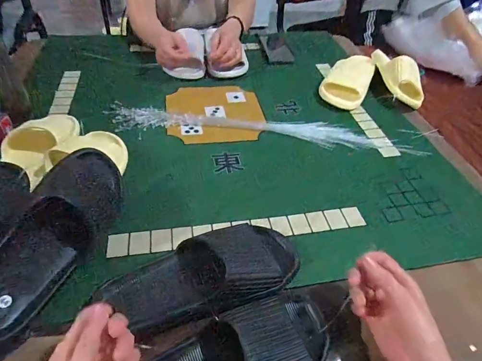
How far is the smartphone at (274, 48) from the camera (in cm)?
96.6
